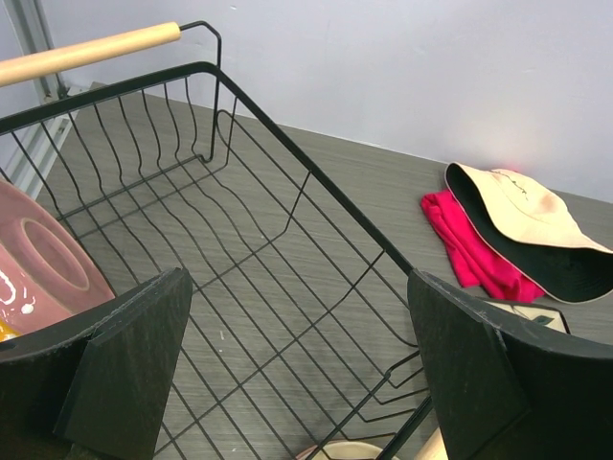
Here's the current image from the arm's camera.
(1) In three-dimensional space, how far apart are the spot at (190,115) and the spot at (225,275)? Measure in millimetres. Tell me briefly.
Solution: About 279mm, straight-line.
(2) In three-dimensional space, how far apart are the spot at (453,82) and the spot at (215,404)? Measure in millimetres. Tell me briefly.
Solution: About 546mm, straight-line.
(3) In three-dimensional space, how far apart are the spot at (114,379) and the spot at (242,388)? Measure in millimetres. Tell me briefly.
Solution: About 345mm, straight-line.
